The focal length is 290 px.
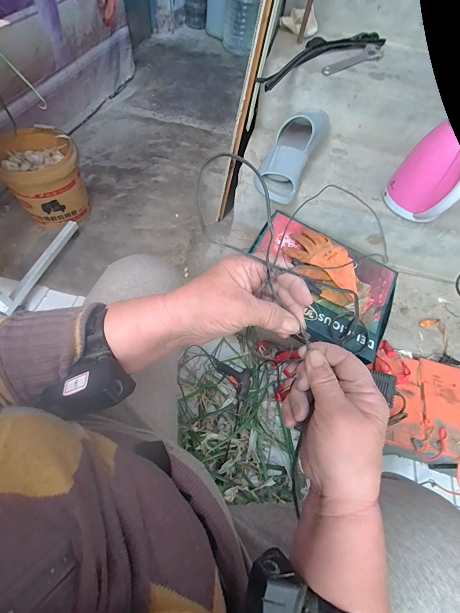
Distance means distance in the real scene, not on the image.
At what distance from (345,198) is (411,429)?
1.896ft

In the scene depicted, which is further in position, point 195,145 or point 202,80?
point 202,80

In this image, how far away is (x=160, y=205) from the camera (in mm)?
1197

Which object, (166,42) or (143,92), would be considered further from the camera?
(166,42)

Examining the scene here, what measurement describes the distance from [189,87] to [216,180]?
0.866 m

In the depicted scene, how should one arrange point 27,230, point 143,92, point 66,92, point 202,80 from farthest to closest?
point 202,80, point 143,92, point 66,92, point 27,230

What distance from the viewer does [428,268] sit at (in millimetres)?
832

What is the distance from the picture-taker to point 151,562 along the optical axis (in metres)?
0.193

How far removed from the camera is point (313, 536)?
214mm

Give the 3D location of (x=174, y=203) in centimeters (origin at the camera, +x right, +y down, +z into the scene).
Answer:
(-23.7, -43.6, 120.9)

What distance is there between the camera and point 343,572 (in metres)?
0.192

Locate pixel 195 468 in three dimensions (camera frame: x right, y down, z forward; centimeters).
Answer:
(-3.9, 18.5, 32.6)

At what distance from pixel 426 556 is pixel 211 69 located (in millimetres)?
2483

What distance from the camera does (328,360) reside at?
25.1cm

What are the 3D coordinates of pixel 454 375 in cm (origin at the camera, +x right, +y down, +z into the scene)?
(57.3, 17.7, 72.6)

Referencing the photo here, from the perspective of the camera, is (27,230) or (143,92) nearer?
(27,230)

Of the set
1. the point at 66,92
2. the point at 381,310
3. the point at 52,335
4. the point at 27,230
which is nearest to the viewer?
the point at 52,335

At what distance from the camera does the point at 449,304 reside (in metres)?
0.801

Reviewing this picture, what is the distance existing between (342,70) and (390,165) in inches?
10.96

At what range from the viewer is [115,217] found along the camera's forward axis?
1.138 m

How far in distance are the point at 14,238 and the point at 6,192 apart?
21.3cm

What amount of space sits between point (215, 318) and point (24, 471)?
154mm

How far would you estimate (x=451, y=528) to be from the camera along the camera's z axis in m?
0.315
